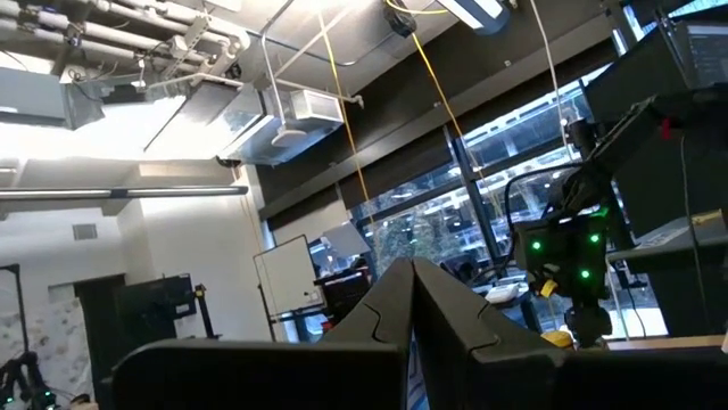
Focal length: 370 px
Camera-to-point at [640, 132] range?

The depth is 0.56 metres.

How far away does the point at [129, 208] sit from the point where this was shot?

Its depth is about 4.16 metres.

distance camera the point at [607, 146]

0.56 metres.

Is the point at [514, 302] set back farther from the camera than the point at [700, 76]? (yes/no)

Yes.

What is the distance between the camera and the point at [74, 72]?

That's 2.56 metres.

